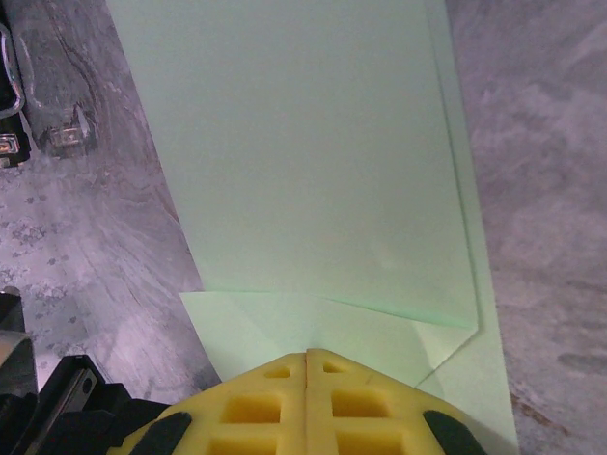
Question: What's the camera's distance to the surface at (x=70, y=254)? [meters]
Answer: approximately 0.496 meters

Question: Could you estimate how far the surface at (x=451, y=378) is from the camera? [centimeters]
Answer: approximately 6.3 centimeters

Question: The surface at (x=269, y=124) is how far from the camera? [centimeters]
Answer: approximately 7.9 centimeters

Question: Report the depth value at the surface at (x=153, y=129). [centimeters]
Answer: approximately 12.8 centimeters

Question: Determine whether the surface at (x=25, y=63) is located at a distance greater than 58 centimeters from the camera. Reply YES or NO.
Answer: NO

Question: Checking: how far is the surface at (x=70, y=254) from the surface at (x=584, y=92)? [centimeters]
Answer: approximately 57.1 centimeters

